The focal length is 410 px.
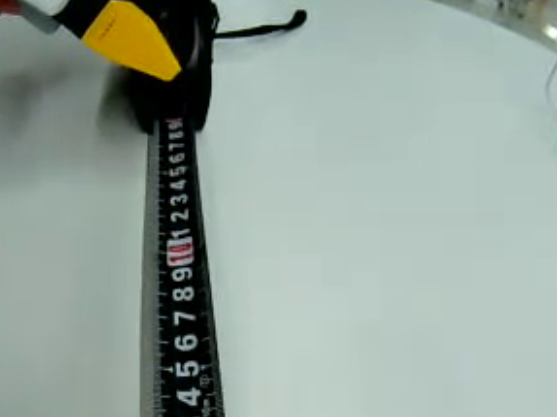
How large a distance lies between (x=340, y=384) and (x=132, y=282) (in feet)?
0.314

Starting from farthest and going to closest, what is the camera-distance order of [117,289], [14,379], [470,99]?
[470,99] > [117,289] > [14,379]

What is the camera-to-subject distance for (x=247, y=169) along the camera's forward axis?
21.9 centimetres

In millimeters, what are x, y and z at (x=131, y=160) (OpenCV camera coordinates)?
(-77, -28, 210)

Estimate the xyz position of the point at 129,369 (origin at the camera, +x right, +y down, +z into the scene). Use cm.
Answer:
(-5.5, 6.0, 13.7)

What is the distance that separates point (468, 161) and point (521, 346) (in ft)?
0.441

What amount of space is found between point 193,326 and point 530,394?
169 mm

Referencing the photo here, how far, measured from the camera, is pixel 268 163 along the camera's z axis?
0.736 feet

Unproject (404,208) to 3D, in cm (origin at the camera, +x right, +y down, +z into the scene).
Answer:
(7.0, -0.2, 22.3)

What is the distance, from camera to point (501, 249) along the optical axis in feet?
0.726

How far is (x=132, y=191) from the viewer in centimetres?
19.6

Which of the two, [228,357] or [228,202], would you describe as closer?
[228,357]

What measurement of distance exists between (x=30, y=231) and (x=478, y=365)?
223mm

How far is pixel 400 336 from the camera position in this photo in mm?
170

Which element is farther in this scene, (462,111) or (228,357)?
(462,111)

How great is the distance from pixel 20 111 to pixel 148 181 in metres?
0.121

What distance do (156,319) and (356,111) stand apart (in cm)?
20.2

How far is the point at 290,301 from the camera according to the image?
0.560ft

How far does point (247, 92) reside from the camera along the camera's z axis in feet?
0.883

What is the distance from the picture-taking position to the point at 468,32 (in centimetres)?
49.0

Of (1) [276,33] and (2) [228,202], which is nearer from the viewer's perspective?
(2) [228,202]

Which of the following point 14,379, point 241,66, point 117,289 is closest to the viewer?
point 14,379

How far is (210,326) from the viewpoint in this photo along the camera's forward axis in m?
0.130
